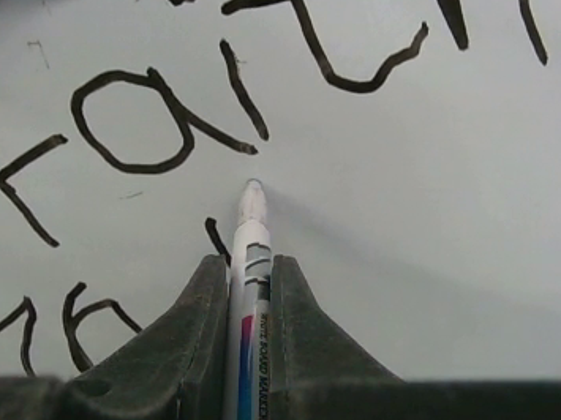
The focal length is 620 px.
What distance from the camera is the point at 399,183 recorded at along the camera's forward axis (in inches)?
7.50

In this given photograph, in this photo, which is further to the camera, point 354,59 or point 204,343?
point 354,59

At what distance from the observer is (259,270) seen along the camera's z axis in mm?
146

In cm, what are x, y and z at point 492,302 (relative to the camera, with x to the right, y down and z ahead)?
(7.2, 3.1, 21.2)

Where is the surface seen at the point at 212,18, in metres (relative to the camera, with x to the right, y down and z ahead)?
(-0.019, -0.052, 0.167)

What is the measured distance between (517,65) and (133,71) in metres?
0.109

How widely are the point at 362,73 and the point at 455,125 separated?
3.2cm

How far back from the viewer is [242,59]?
17.3 cm

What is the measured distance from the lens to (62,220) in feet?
0.648

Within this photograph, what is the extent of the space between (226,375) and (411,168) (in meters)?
0.099

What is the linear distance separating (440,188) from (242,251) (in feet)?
0.236

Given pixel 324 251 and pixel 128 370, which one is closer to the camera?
pixel 128 370

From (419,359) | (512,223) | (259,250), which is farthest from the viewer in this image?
(419,359)

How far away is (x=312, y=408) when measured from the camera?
1.55 inches

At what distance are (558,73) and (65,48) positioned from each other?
13.9 cm

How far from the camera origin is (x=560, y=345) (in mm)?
220

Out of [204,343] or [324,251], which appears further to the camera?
[324,251]

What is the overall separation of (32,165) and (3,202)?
0.057ft

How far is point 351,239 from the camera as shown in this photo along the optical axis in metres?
0.200

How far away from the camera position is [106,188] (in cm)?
19.2

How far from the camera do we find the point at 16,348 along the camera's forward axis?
223 mm

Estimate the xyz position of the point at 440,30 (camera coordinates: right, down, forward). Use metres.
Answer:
(0.044, -0.049, 0.169)

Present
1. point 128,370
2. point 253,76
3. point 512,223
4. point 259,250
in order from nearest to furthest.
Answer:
point 128,370 → point 259,250 → point 253,76 → point 512,223
